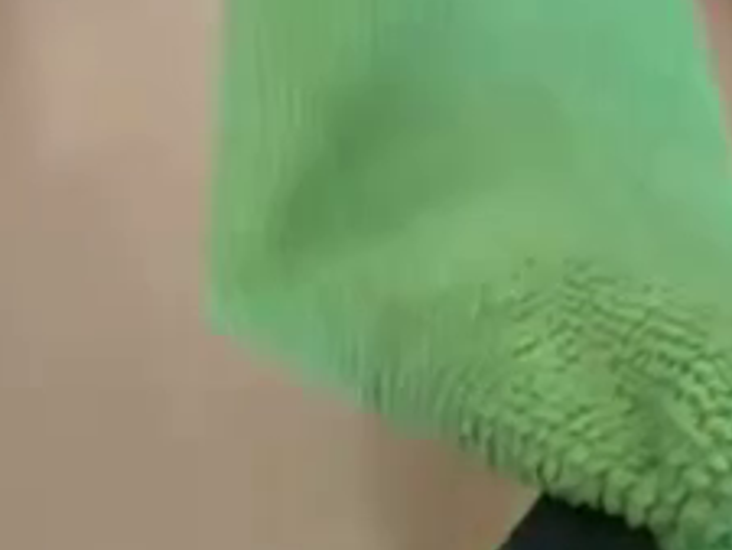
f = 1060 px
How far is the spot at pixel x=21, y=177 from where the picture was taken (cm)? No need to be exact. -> Maybe 45 centimetres.
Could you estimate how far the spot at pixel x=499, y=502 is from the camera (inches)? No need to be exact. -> Approximately 15 inches.
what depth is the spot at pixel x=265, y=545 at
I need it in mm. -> I'd estimate 372 millimetres.
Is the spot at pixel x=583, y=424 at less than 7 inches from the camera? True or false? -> true
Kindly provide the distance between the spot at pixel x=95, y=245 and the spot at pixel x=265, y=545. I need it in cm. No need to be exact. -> That's roughly 14 centimetres.
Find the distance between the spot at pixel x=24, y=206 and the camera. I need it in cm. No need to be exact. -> I'd say 45 centimetres.
